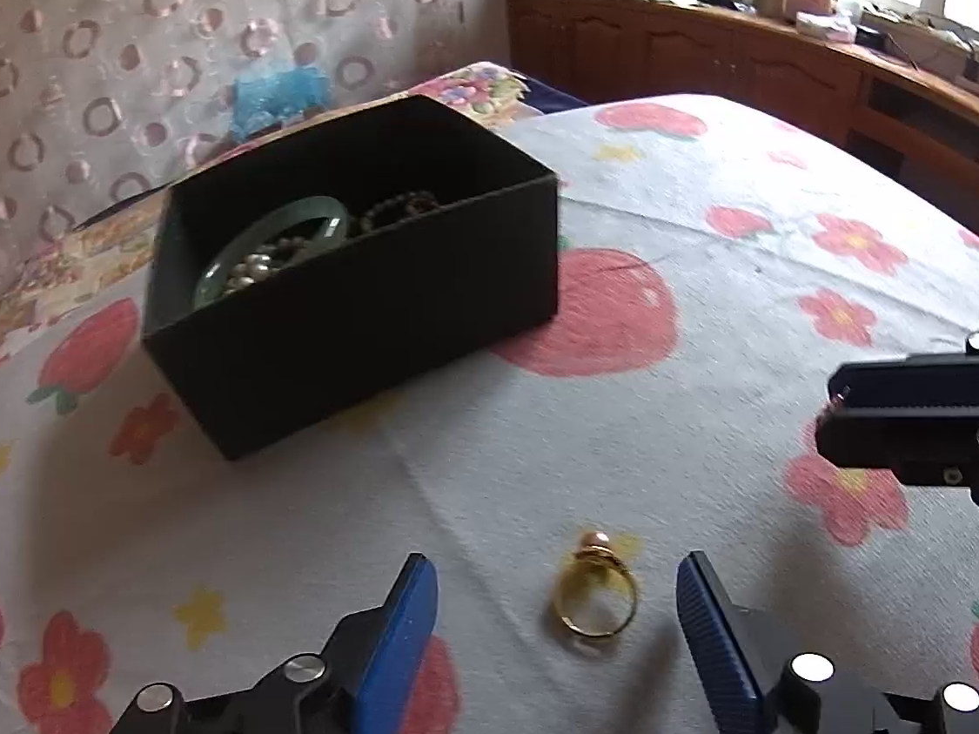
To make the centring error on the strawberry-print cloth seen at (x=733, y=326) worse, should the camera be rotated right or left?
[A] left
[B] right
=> [A]
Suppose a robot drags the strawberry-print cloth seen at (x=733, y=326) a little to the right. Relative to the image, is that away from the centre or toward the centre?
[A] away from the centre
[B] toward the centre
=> [A]
